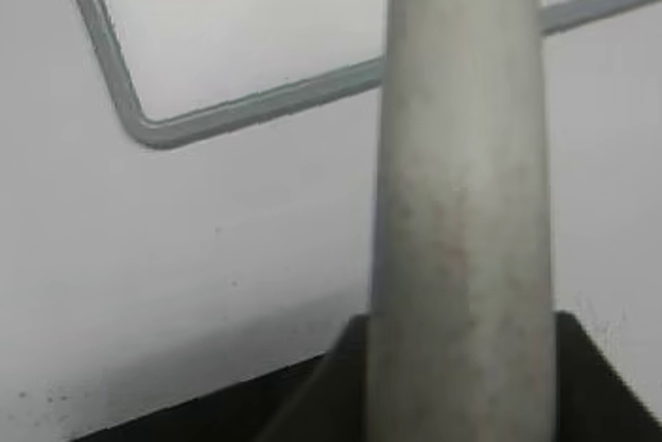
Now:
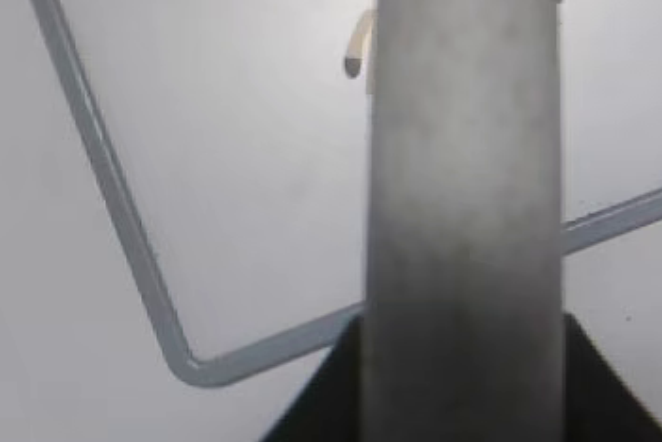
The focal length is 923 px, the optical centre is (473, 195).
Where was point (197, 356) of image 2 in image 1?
[149, 117]
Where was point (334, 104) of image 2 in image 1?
out of view
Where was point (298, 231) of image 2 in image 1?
[246, 16]
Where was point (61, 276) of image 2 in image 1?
[18, 41]
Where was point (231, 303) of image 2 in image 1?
[182, 75]
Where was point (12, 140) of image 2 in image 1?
out of view
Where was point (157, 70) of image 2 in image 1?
out of view
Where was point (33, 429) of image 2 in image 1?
out of view
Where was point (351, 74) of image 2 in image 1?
out of view
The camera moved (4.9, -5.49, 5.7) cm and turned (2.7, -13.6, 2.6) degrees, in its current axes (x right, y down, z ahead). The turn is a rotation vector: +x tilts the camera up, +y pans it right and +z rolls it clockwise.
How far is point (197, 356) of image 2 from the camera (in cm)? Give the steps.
In image 1: (149, 117)
Lens distortion: small
Corrected for the turn = (149, 117) rotated by (-2.7, 13.6, -2.6) degrees = (379, 173)
Disparity in y = 173 - 356 = -183 px
Pixels from centre = 173 - 195 = -22 px
Depth = (focal length * move down - pixels from centre * move ahead) / disparity = (923 * (-5.49) - (-22) * 5.7) / (-183) = (-5067.27 - (-125.4)) / (-183) = -4941.87 / (-183) = 27.0 cm
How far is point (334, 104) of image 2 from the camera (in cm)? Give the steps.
In image 1: out of view, so can't triangulate
Depth: about 27.2 cm
